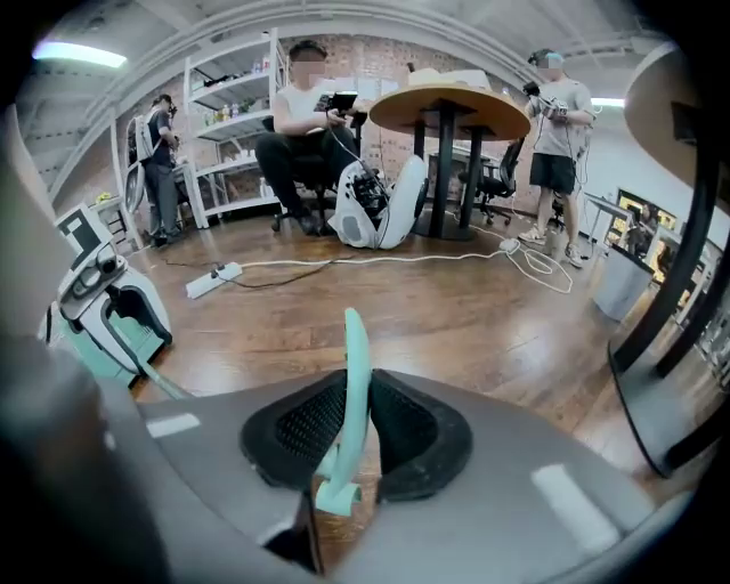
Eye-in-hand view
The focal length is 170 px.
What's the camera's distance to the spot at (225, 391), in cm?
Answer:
It's about 23.9 centimetres away.
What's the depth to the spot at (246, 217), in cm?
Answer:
Approximately 157.7 centimetres.
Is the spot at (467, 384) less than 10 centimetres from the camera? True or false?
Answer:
false
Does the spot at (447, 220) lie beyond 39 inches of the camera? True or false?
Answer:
true
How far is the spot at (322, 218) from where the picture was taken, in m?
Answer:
It's roughly 0.961 metres from the lens.
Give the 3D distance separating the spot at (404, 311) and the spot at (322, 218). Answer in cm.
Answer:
Approximately 78.5 centimetres.
